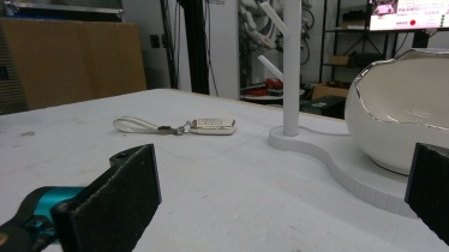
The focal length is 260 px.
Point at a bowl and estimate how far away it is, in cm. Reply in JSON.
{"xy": [429, 99], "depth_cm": 25.2}
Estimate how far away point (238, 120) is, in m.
0.446
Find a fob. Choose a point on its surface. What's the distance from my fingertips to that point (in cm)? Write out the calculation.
Where the fingertips would meet: pixel (274, 158), depth ≈ 11.2 cm
Fob: pixel (210, 126), depth ≈ 38.7 cm
Forward = object depth - fingertip depth = 38.7 - 11.2 = 27.5 cm
Right of the fingertips ≈ -7.3 cm
Down from the fingertips ≈ -3.2 cm
Total distance = √(forward² + right² + down²) = √(27.5² + (-7.3)² + (-3.2)²) = 28.6 cm
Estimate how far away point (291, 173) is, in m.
0.271
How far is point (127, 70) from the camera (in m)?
1.926
